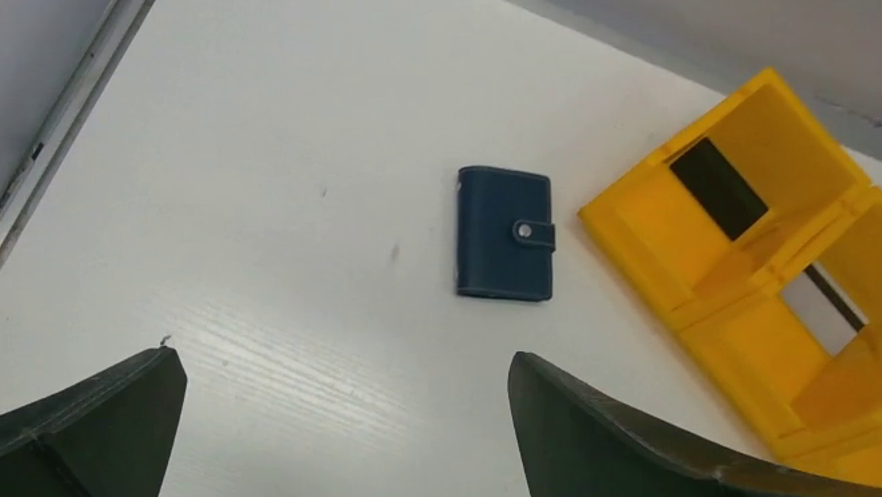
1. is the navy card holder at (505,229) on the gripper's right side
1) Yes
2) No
1
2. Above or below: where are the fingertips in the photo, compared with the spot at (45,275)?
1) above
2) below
2
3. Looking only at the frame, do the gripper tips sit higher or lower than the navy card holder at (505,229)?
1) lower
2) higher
1
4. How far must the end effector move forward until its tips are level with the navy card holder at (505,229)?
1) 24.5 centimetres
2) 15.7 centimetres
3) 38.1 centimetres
1
